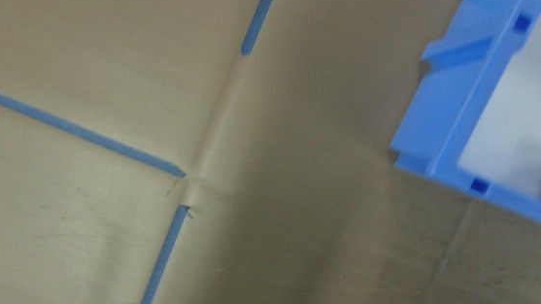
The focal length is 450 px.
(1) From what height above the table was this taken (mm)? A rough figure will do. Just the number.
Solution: 397
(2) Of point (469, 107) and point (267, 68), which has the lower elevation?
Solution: point (267, 68)
